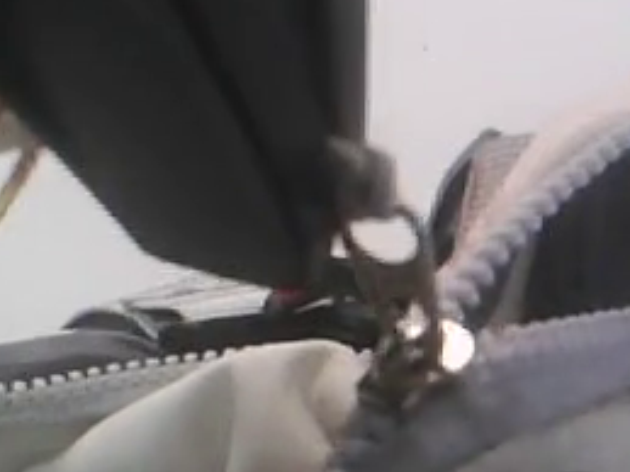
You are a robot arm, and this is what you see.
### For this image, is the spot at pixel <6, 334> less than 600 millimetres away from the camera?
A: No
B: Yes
B

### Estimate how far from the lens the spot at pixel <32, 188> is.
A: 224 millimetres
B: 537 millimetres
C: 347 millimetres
C

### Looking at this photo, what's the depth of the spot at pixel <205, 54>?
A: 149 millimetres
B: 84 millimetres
B

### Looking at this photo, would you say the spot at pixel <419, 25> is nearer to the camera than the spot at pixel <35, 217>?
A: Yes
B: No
B

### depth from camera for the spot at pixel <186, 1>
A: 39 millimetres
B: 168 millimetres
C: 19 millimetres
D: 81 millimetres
D

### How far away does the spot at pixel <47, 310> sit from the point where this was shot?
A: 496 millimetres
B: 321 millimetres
B

